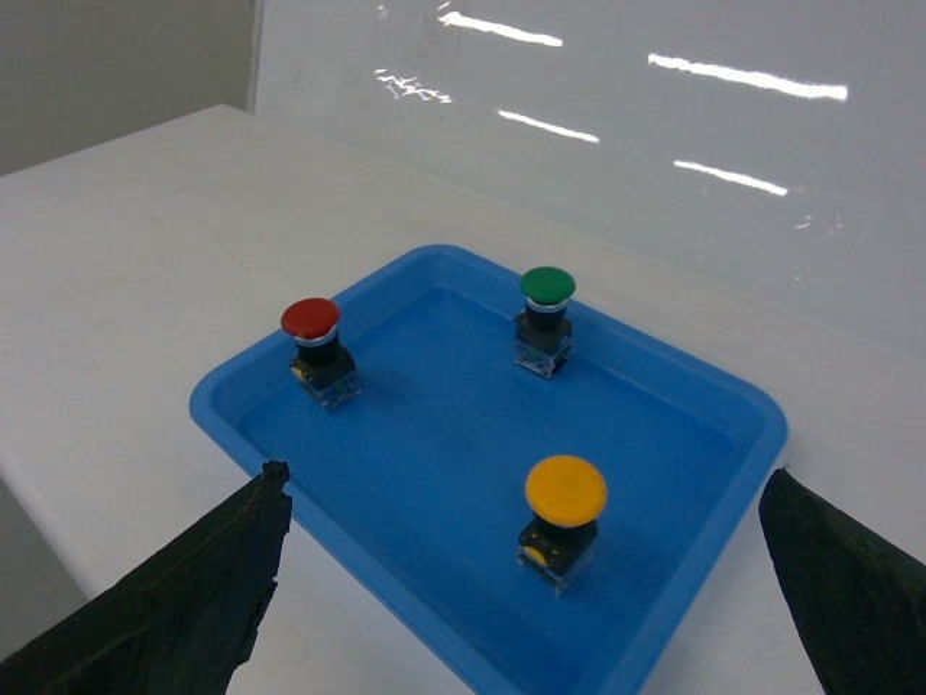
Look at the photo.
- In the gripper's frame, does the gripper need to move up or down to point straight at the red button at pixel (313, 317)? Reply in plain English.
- To aim directly at the red button at pixel (313, 317), the end effector must shift, in its own frame, down.
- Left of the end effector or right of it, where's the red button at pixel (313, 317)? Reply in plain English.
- The red button at pixel (313, 317) is positioned to the gripper's left.
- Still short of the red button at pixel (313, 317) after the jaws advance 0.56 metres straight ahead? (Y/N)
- N.
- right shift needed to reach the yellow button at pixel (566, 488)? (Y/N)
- Y.
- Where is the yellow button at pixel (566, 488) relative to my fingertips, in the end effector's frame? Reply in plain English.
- In the gripper frame, the offset from the fingertips to the yellow button at pixel (566, 488) is 0.035 metres right, 0.118 metres down and 0.131 metres forward.
